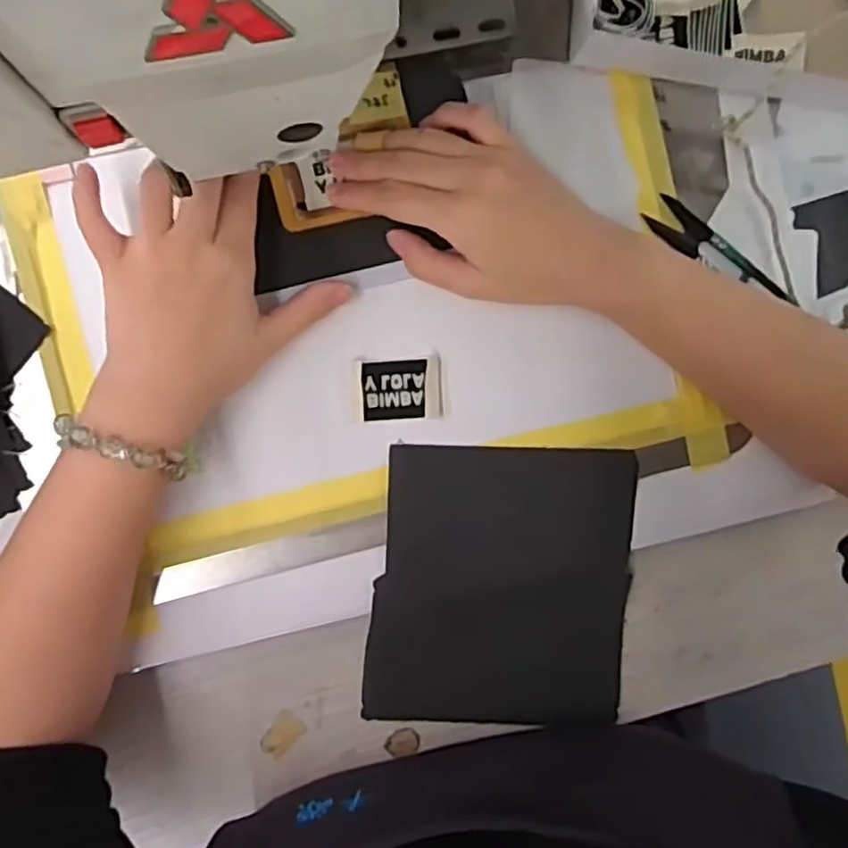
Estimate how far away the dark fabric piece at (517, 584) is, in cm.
39.6
